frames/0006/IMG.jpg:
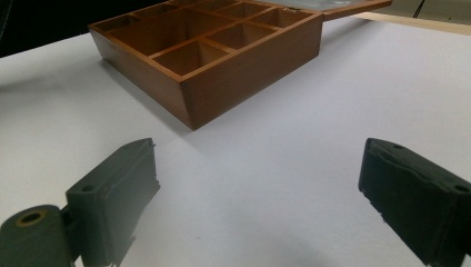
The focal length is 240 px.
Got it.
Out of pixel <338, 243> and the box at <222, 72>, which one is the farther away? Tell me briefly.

I'd go with the box at <222, 72>.

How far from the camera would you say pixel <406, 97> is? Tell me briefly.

Pixel <406, 97> sits about 0.220 meters away.

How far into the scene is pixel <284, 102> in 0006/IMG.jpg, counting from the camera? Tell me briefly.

Close to 0.235 meters.

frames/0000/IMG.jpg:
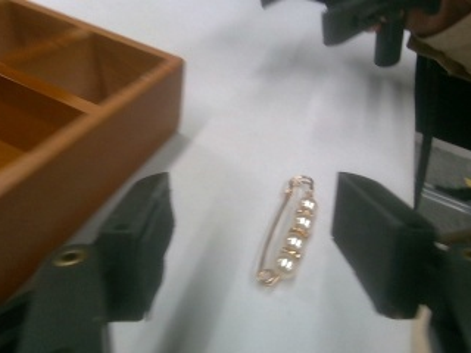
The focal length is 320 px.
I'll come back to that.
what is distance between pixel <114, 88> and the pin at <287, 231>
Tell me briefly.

Somewhere around 0.141 meters.

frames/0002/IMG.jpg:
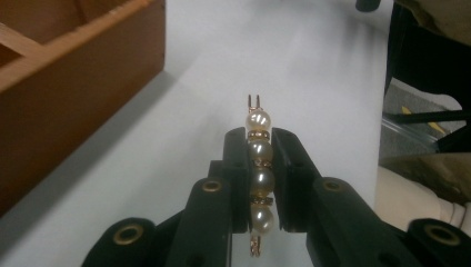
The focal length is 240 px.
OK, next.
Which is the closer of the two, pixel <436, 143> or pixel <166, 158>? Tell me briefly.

Pixel <166, 158>, I think.

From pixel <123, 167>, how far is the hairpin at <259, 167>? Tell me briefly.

~0.072 meters

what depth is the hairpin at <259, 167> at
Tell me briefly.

About 0.090 meters.

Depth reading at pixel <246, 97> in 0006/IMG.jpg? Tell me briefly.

Its depth is about 0.243 meters.

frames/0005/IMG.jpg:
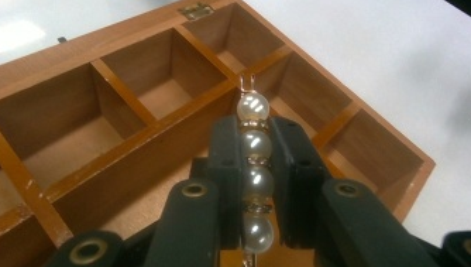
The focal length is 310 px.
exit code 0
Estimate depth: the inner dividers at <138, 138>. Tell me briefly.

0.157 meters or so.

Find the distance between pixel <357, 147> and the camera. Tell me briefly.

Estimated at 0.237 meters.

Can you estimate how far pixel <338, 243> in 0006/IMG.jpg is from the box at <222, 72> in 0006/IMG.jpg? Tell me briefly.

Straight line: 0.152 meters.

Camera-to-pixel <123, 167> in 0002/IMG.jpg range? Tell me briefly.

It's roughly 0.120 meters from the lens.

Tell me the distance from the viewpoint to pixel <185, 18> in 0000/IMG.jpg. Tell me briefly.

About 0.352 meters.

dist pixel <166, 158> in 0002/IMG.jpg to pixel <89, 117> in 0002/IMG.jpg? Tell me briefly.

approx 0.041 meters

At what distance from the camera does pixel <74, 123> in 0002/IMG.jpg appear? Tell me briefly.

Roughly 0.108 meters from the viewpoint.

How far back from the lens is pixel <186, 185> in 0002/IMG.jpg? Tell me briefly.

Approximately 0.124 meters.

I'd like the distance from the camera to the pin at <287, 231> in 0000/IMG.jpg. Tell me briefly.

Roughly 0.175 meters.

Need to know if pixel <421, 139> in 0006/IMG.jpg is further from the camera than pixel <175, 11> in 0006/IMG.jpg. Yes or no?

No.

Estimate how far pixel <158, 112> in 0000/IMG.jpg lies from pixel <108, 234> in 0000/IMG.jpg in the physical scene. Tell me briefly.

Roughly 0.119 meters in a straight line.

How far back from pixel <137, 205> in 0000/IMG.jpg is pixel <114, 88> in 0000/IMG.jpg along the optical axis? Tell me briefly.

Looks like 0.126 meters.

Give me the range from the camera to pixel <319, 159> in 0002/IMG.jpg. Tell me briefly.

It's 0.154 meters away.

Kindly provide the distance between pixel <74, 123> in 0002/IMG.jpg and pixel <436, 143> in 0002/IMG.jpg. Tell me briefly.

About 1.425 meters, straight-line.

